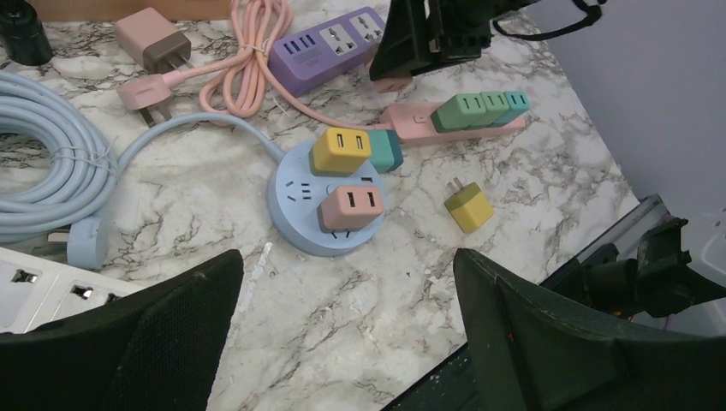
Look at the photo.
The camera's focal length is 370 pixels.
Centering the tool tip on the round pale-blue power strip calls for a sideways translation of 5 cm to the left.
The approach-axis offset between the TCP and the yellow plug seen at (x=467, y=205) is 19 cm.
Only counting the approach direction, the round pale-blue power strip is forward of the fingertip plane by 14 cm.
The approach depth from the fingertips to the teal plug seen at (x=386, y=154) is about 21 cm.
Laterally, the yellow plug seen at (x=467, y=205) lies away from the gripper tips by 12 cm to the right.
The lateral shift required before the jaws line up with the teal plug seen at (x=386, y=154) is 3 cm to the right.
